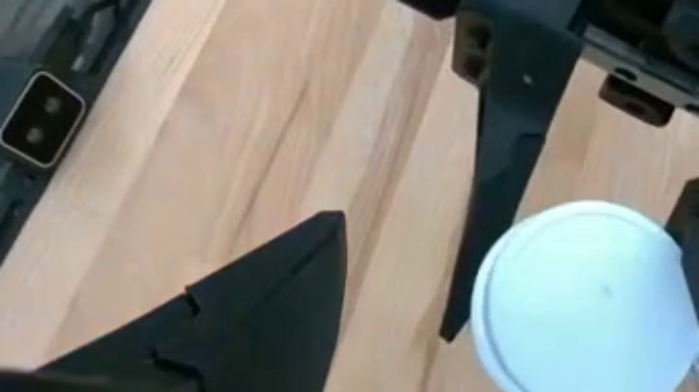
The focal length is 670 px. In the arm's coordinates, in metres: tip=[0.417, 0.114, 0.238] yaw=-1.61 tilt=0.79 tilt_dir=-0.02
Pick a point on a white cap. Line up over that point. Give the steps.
White cap: pixel (589, 341)
Spot straight below the gripper: (512, 240)
Gap right in the image ≈ 0.012 m
Gap up in the image ≈ -0.016 m
Image right, in the arm's axes = (cos(yaw), sin(yaw)) = (cos(-1.61), sin(-1.61)) = (-0.039, -0.999)
Image up, in the arm's axes = (-sin(yaw), cos(yaw)) = (0.999, -0.039)
Move = gap right × image right + gap up × image up = 0.012 × (-0.039, -0.999) + (-0.016) × (0.999, -0.039) = (-0.016, -0.011) m
Target = tip + move = (0.417, 0.114) + (-0.016, -0.011) = (0.401, 0.103) m
Length of the move = √((-0.016)² + (-0.011)²) = 0.019 m
Lined up before the move (within 0.02 m)? 0.019 < 0.02, so yes
